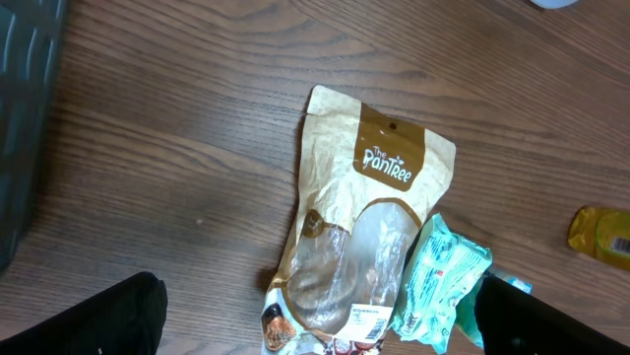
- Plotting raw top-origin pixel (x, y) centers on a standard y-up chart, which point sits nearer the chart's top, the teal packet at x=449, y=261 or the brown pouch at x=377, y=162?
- the teal packet
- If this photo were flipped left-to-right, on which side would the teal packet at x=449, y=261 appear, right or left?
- left
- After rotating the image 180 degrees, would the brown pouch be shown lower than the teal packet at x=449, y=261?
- yes
